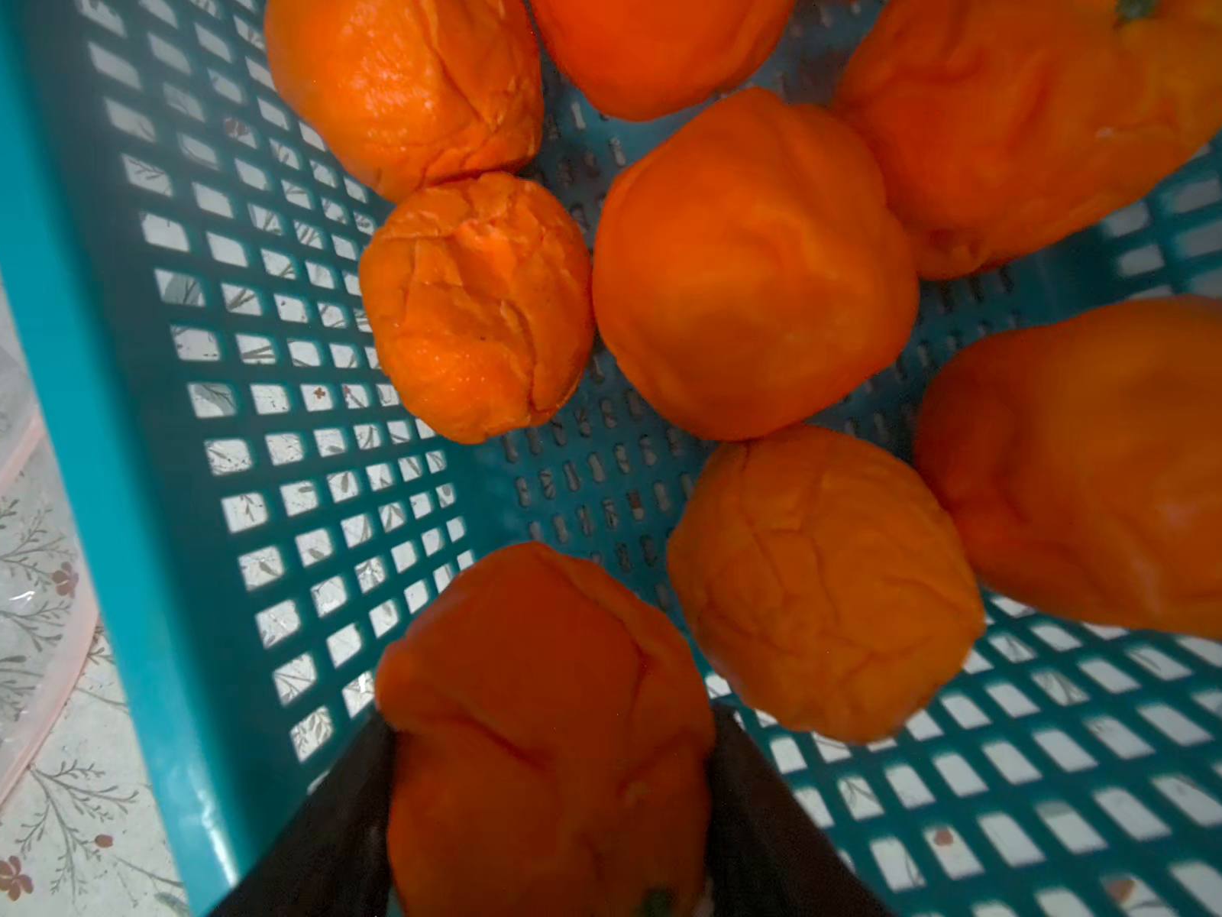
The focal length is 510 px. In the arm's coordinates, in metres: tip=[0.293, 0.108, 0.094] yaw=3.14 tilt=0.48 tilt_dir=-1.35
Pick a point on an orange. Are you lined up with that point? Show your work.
Orange: at (547, 792)
Spot straight below the gripper: (561, 743)
Gap right in the image ≈ 0.001 m
Gap up in the image ≈ 0.007 m (measured parallel to the ground, though from here the point appears below the landing spot)
Image right, in the arm's axes = (cos(yaw), sin(yaw)) = (cos(3.14), sin(3.14)) = (-1.000, 0.002)
Image up, in the arm's axes = (-sin(yaw), cos(yaw)) = (-0.002, -1.000)
Move = gap right * image right + gap up * image up = 0.001 * (-1.000, 0.002) + 0.007 * (-0.002, -1.000) = (-0.001, -0.007) m
Goal = tip + move = (0.293, 0.108) + (-0.001, -0.007) = (0.292, 0.101) m
Distance to move = sqrt((-0.001)^2 + (-0.007)^2) = 0.007 m
Lined up (within 0.02 m)? 0.007 < 0.02, so yes
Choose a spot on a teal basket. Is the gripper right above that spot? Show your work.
Teal basket: at (70, 332)
Spot straight below the gripper: (561, 743)
Gap right in the image ≈ -0.077 m
Gap up in the image ≈ 0.068 m
Image right, in the arm's axes = (cos(yaw), sin(yaw)) = (cos(3.14), sin(3.14)) = (-1.000, 0.002)
Image up, in the arm's axes = (-sin(yaw), cos(yaw)) = (-0.002, -1.000)
Move = gap right * image right + gap up * image up = -0.077 * (-1.000, 0.002) + 0.068 * (-0.002, -1.000) = (0.077, -0.068) m
Goal = tip + move = (0.293, 0.108) + (0.077, -0.068) = (0.370, 0.040) m
Distance to move = sqrt(0.077^2 + (-0.068)^2) = 0.103 m
Lined up (within 0.02 m)? 0.103 >= 0.02, so no
